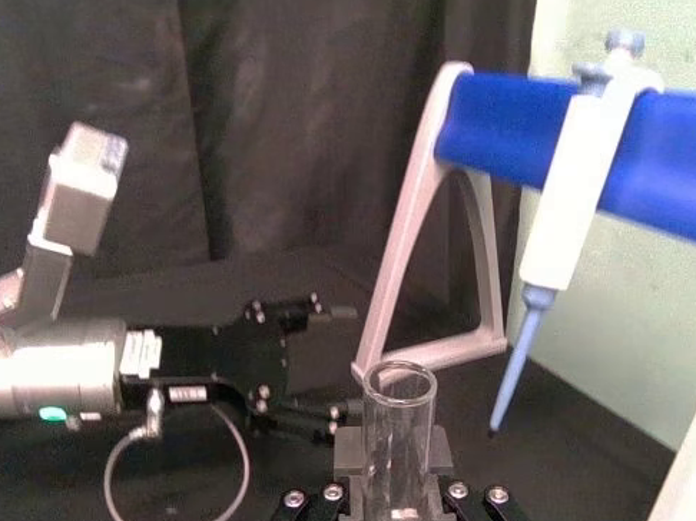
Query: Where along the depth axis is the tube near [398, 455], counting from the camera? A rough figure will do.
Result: It's about 0.14 metres away.
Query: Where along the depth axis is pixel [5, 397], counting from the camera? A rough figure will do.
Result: It's about 0.30 metres away.
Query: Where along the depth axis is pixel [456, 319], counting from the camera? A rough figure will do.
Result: It's about 0.64 metres away.
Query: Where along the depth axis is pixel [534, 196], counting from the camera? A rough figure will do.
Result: It's about 0.86 metres away.
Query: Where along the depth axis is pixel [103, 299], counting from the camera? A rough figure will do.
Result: It's about 0.66 metres away.
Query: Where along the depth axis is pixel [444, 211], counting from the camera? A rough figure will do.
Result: It's about 0.92 metres away.
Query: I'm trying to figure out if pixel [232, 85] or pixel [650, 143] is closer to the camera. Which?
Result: Looks like pixel [650, 143].
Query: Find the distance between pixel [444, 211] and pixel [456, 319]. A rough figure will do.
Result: Roughly 0.32 metres in a straight line.
